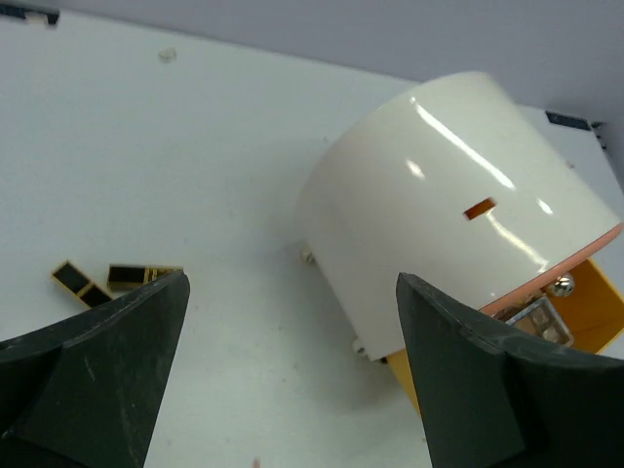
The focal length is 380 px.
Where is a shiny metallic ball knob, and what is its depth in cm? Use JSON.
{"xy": [562, 287], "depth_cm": 28.2}
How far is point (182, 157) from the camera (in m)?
0.488
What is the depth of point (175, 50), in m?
0.564
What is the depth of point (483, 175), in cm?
26.2
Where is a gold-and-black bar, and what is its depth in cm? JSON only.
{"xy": [68, 275], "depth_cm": 37.6}
